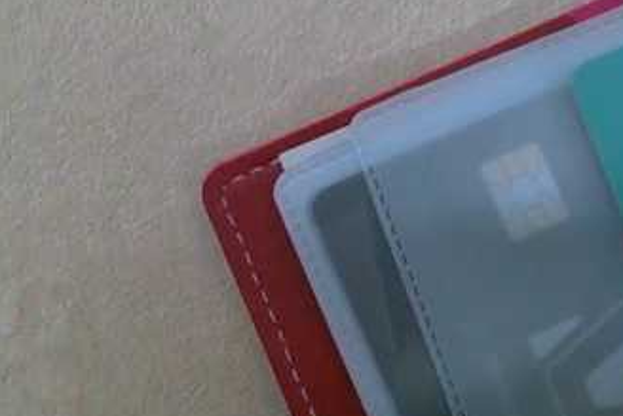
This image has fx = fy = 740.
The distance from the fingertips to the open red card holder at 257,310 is 0.019 meters.
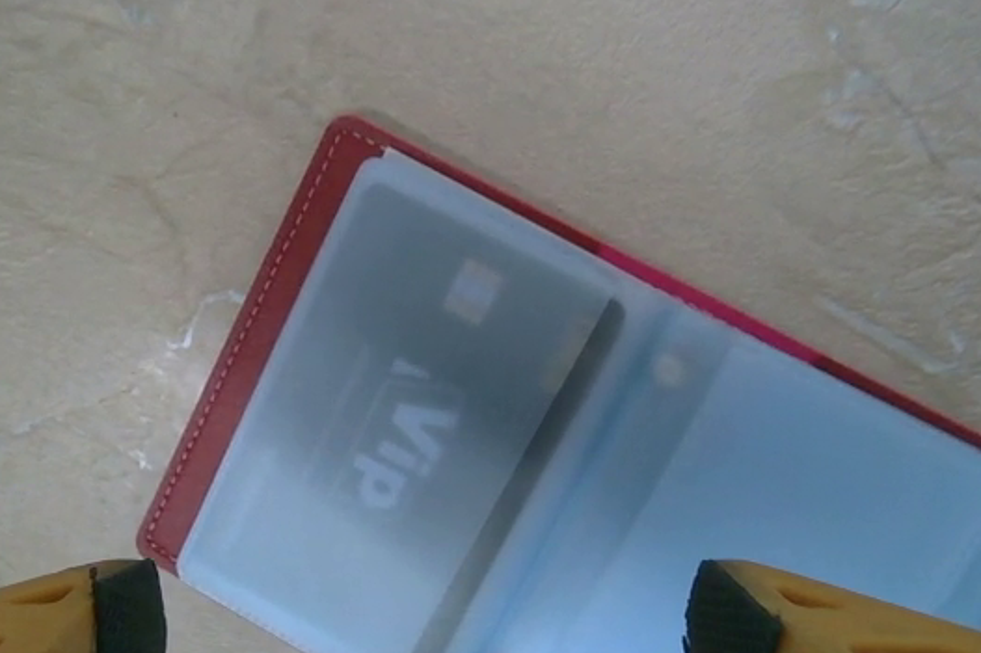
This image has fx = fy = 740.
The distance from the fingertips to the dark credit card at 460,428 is 0.050 meters.
